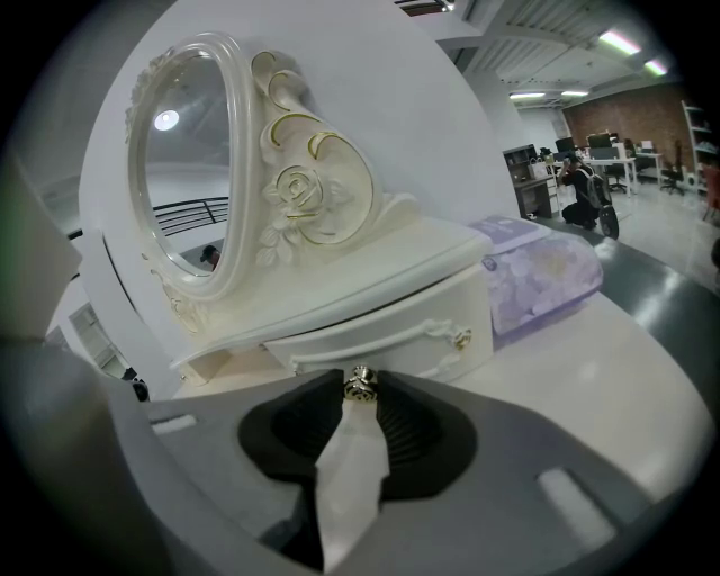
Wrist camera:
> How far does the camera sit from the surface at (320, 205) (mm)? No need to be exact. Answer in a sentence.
The camera sees the surface at (320, 205) at a depth of 186 mm.
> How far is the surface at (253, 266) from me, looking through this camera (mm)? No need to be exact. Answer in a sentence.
The scene depth at the surface at (253, 266) is 254 mm.
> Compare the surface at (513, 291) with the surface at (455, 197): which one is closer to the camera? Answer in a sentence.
Of the surface at (513, 291) and the surface at (455, 197), the lower depth value goes to the surface at (513, 291).
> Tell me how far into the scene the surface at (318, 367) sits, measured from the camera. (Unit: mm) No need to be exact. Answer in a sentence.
The camera's distance to the surface at (318, 367) comes out to 120 mm.
